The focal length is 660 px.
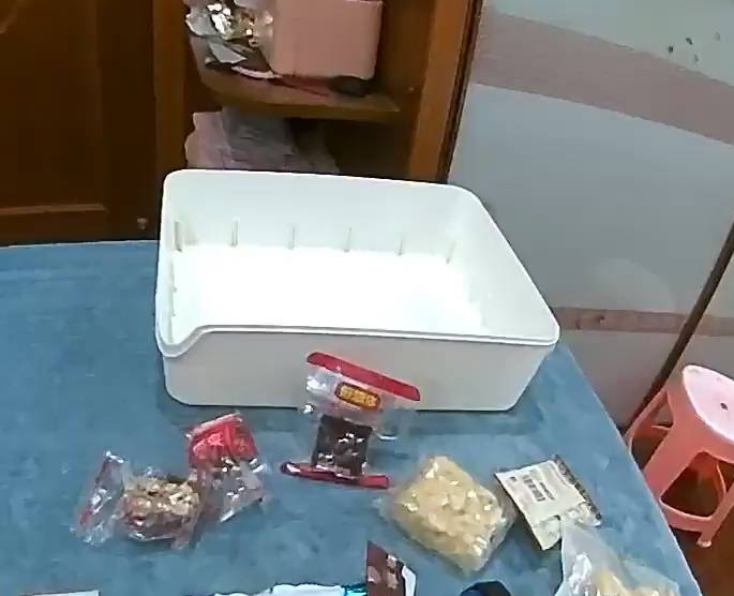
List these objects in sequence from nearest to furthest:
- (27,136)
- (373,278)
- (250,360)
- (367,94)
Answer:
(250,360)
(373,278)
(367,94)
(27,136)

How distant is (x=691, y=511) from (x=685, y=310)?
470mm

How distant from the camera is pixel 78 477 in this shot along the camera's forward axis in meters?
0.409

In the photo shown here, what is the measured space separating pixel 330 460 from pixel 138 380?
0.553 feet

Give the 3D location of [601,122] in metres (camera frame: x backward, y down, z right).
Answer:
(-1.059, -0.302, 0.415)

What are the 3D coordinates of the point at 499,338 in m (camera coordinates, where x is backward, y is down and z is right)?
(-0.494, 0.027, 0.102)

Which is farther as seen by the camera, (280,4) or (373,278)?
(280,4)

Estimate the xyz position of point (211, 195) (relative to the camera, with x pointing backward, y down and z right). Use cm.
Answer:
(-63.4, -10.2, -14.9)

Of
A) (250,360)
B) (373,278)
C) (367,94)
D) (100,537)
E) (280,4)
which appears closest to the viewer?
(100,537)

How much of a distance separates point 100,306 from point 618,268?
1040 mm

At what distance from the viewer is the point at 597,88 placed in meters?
1.019

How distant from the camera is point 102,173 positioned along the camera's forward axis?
1531 millimetres

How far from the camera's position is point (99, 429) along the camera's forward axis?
44.9 cm

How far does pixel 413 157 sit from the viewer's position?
3.245 feet

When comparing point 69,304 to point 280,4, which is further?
point 280,4

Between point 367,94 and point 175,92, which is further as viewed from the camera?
point 175,92

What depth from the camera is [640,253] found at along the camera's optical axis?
126.4 centimetres

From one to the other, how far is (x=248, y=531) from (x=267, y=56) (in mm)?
873

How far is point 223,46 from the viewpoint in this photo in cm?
115.5

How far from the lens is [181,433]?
463mm

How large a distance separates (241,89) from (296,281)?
0.480m

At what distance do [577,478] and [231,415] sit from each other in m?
0.276

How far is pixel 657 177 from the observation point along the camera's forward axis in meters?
1.157
